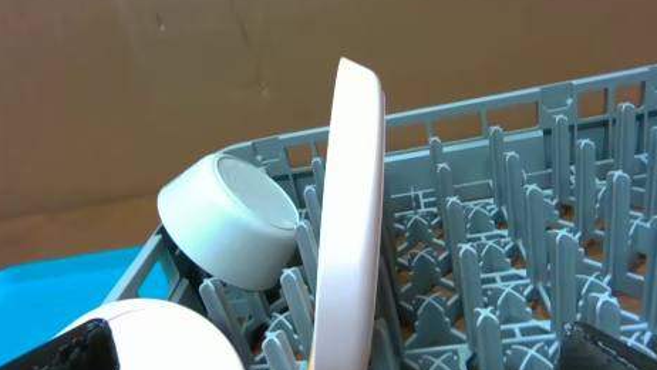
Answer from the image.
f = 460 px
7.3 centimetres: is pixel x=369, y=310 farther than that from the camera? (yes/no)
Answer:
yes
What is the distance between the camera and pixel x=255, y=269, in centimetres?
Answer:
33.7 centimetres
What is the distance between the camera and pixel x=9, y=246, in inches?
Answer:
25.7 inches
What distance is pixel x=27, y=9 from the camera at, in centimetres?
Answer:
58.6 centimetres
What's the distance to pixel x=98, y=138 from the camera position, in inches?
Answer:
26.2 inches
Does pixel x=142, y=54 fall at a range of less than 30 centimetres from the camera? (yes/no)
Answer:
no
